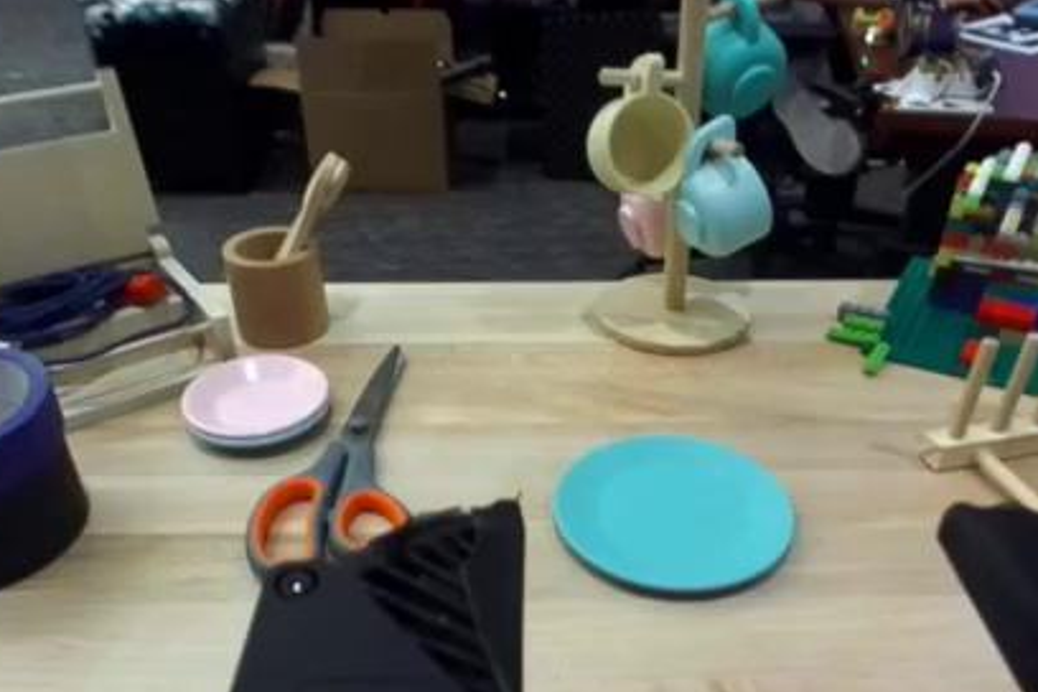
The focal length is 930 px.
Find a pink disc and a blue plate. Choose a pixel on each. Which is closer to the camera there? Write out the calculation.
Pink disc: at (258, 395), depth: about 52.2 cm
Blue plate: at (675, 522), depth: about 44.5 cm
Depths: 44.5 < 52.2
Answer: blue plate
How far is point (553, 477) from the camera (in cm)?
48.0
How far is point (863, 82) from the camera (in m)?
1.375
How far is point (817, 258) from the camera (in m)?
2.543
